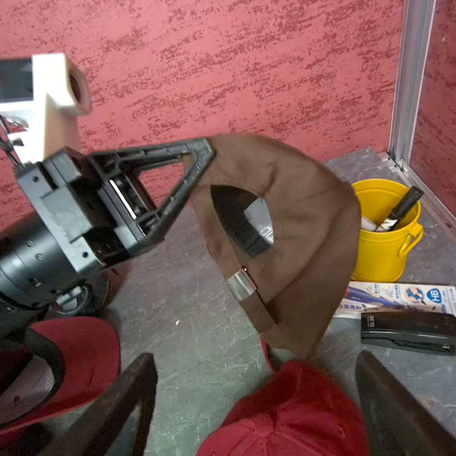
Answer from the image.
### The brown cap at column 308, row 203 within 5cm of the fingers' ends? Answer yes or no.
No

